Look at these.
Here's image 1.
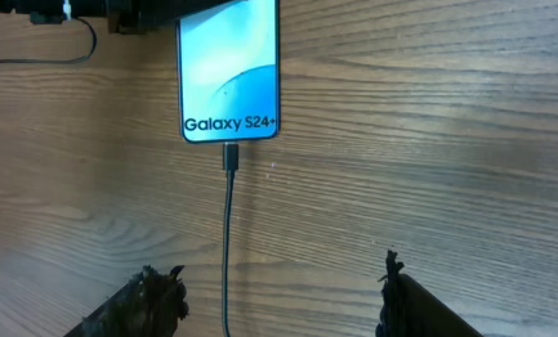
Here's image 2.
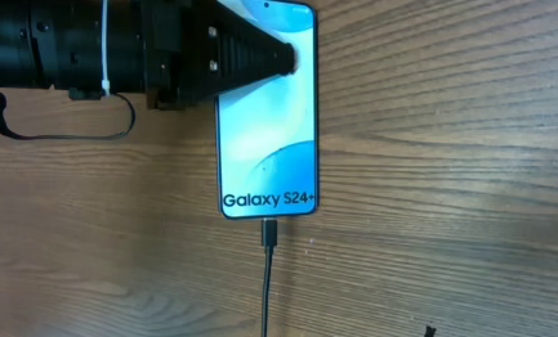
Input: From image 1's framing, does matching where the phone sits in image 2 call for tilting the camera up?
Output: Yes
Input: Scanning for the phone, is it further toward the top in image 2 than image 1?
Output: No
